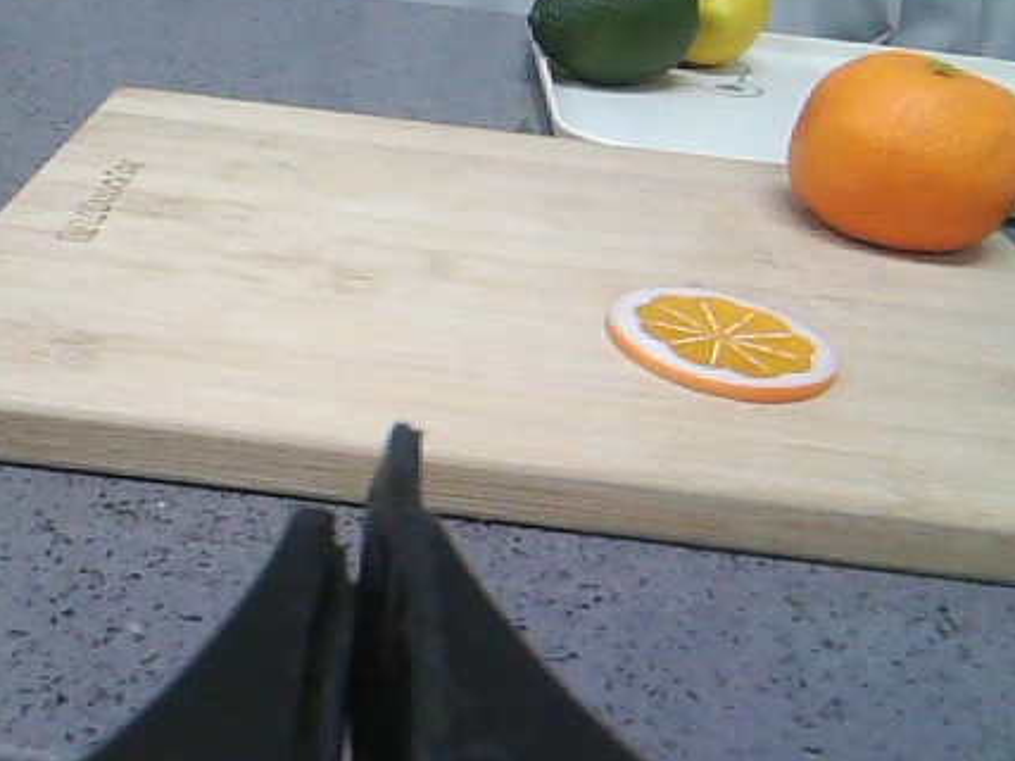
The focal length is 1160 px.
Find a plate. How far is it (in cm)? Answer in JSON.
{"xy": [730, 110], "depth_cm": 58.8}
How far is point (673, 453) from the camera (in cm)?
26.1
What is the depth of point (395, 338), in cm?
29.5
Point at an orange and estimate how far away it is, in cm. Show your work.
Position in the image: (909, 155)
Endpoints: (880, 243), (940, 63)
Size in pixels = sqrt((940 - 880)^2 + (243 - 63)^2) = 190 px
True size ≈ 6.1 cm
Depth = focal length * true size / size in pixels = 1160 * 6.1 / 190 = 37.2 cm
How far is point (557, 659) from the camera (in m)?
0.229
